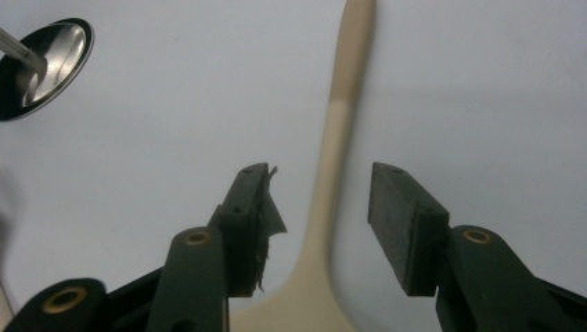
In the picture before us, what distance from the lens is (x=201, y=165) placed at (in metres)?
0.21

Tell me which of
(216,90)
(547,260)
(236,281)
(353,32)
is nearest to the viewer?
(236,281)

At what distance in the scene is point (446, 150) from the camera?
16.8 centimetres

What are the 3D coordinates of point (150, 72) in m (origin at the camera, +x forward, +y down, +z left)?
(0.280, -0.087, 0.133)

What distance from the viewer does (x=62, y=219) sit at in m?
0.23

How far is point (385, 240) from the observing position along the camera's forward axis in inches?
3.59

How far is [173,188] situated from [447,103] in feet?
0.62

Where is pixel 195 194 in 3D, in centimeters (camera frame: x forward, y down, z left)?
(20.6, 2.0, 6.6)

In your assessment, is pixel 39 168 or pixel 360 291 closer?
pixel 360 291

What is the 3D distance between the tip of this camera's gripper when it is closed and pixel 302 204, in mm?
69

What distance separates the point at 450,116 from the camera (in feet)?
0.58

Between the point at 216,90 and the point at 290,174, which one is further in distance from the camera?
the point at 216,90

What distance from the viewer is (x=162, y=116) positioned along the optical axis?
24.9 cm

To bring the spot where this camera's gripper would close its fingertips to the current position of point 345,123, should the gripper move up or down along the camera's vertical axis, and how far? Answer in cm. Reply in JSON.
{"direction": "up", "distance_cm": 3.2}

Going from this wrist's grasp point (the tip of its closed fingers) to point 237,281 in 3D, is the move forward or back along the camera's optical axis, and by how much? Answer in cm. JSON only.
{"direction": "back", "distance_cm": 3.6}

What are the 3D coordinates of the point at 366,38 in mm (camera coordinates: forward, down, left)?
(214, -91, -52)

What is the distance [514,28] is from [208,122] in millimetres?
216

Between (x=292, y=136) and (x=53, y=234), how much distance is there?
197 mm

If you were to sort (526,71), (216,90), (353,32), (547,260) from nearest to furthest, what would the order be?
(547,260) → (526,71) → (353,32) → (216,90)

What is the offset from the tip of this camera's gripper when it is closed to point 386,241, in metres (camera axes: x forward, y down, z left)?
(-0.022, 0.016, -0.019)

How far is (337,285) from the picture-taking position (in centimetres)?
15.4

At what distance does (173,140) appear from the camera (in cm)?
23.4

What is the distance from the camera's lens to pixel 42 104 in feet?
1.00

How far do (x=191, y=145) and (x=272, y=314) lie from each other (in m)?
0.14

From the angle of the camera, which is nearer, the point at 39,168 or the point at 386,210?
the point at 386,210

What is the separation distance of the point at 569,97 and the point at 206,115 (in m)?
0.23

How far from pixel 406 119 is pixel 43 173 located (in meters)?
0.30
